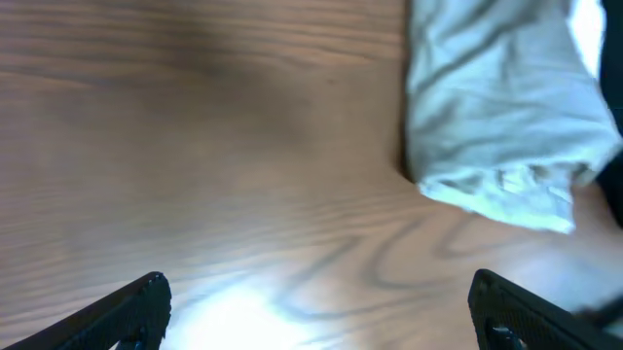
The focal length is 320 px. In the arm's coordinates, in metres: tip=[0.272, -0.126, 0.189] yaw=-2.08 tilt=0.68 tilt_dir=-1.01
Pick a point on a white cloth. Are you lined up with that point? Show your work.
White cloth: at (513, 137)
Where the gripper would land if lowered vertically: (230, 238)
Gap right in the image ~ 0.290 m
Gap up in the image ~ 0.108 m
Image right, in the arm's axes = (cos(yaw), sin(yaw)) = (cos(-2.08), sin(-2.08)) = (-0.487, -0.873)
Image up, in the arm's axes = (-sin(yaw), cos(yaw)) = (0.873, -0.487)
Move = gap right * image right + gap up * image up = 0.290 * (-0.487, -0.873) + 0.108 * (0.873, -0.487) = (-0.047, -0.306) m
Goal = tip + move = (0.272, -0.126) + (-0.047, -0.306) = (0.225, -0.432) m
Distance to move = sqrt((-0.047)**2 + (-0.306)**2) = 0.310 m
Lined up (within 0.02 m)? 0.310 >= 0.02, so no
